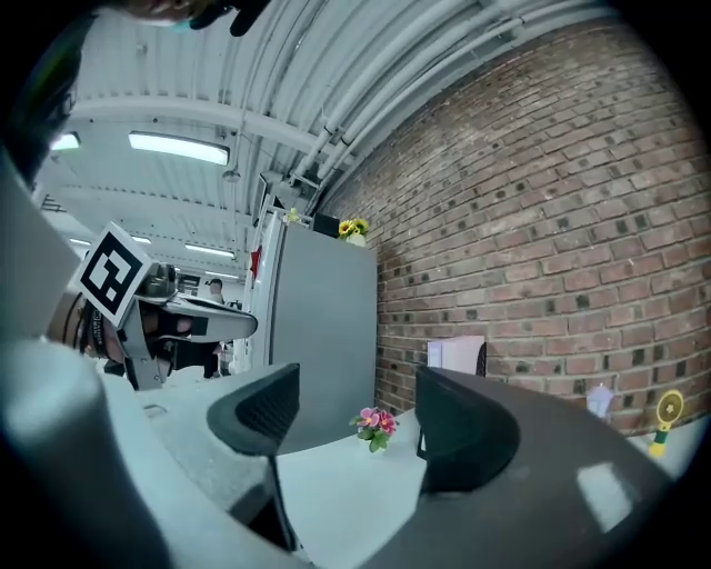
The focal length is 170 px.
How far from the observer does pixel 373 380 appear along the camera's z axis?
0.758 m

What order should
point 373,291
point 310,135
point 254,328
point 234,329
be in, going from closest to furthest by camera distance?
1. point 234,329
2. point 254,328
3. point 373,291
4. point 310,135

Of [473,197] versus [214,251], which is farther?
[214,251]

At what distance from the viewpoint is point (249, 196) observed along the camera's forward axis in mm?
2180

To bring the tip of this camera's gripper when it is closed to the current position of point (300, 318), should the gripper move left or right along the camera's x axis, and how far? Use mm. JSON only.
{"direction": "left", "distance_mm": 198}

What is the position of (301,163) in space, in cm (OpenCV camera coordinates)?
(-54.0, -119.1, 143.3)

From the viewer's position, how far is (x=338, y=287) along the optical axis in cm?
72.2

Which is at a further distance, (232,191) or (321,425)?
(232,191)

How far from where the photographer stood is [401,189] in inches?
35.81

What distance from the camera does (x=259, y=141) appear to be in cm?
136.3

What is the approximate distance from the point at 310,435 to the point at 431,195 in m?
1.203

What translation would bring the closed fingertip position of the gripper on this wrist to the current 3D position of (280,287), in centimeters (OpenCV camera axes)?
(-26.4, -3.7, 46.8)

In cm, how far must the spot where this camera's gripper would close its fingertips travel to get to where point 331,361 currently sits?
61.1

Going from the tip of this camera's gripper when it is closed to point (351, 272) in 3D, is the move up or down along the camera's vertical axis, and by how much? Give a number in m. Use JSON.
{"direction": "up", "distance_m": 0.100}

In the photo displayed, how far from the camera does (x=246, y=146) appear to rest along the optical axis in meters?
1.370

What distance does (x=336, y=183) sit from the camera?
180.8 centimetres

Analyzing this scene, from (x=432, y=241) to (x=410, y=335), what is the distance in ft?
1.427

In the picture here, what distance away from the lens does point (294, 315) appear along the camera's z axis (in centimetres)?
59.1

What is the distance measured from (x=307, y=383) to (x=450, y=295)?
0.651m

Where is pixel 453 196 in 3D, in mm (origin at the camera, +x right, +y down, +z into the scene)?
(432, -382, 630)

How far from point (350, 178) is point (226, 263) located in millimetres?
4172

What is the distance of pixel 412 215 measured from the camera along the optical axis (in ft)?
2.687

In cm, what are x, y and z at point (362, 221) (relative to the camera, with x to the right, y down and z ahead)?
(3.8, -33.1, 87.5)

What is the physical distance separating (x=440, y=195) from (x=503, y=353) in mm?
702

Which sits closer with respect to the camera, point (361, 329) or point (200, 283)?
point (361, 329)

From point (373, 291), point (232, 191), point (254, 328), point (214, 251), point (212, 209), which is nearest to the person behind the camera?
point (254, 328)

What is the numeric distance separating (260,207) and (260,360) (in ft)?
7.373
